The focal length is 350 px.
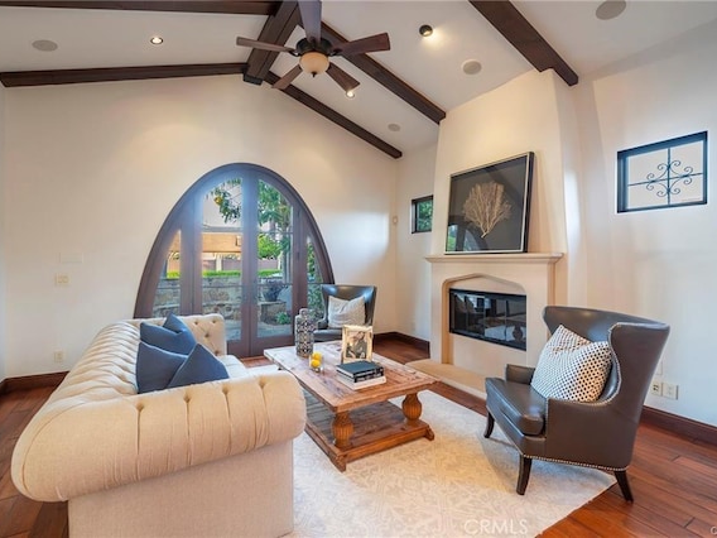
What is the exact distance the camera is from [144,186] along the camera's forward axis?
407 centimetres

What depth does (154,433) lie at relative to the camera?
1276 millimetres

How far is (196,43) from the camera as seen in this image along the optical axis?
11.7 feet

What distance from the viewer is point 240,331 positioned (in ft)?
15.5

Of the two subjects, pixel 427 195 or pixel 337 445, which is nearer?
pixel 337 445

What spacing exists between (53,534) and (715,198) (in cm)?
474

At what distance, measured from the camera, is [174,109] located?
13.9 feet

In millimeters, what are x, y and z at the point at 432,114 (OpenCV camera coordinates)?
(918, -1935, 4471)

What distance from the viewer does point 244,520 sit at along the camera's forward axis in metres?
1.57

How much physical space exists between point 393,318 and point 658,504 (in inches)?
160

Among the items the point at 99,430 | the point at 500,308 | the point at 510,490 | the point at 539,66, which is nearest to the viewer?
the point at 99,430

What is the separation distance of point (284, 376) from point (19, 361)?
3.69m

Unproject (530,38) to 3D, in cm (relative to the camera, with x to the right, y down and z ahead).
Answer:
(151, -202, 317)

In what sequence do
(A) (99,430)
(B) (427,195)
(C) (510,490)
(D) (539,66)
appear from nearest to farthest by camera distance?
(A) (99,430) < (C) (510,490) < (D) (539,66) < (B) (427,195)

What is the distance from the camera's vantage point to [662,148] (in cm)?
308

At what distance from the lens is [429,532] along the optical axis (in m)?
1.79

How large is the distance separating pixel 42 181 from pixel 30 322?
1477mm

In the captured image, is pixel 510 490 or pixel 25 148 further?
pixel 25 148

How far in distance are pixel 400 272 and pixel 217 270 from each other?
9.35ft

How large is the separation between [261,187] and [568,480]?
4.43 m

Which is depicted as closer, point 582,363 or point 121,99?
point 582,363

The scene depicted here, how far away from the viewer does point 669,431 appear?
2.97m

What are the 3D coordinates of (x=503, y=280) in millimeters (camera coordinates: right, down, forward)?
(1558, 130, 3894)
